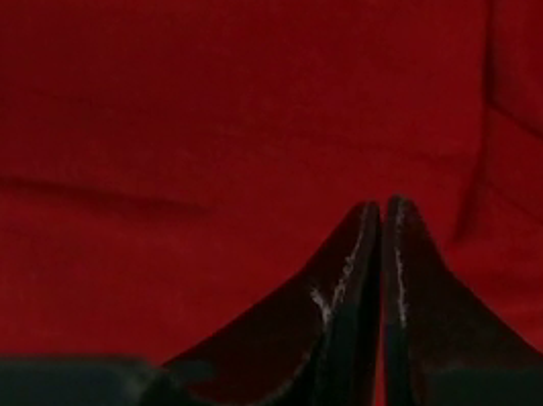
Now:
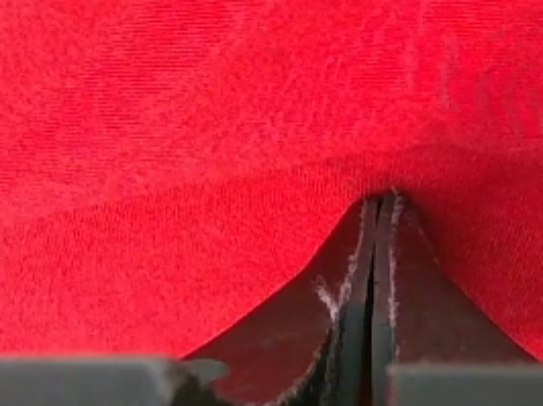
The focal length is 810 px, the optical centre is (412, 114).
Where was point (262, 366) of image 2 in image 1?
on the gripper
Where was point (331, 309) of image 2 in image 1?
on the gripper
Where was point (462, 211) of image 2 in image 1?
out of view
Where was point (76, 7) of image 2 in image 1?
out of view
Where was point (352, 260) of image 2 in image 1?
on the gripper
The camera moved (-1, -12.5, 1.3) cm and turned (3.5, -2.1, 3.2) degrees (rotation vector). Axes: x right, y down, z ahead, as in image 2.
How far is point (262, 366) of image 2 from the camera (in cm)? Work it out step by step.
In image 1: it moves with the camera, so can't triangulate
Estimated depth: about 7.6 cm
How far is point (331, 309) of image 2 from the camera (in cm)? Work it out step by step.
In image 1: it moves with the camera, so can't triangulate
Estimated depth: about 9.3 cm
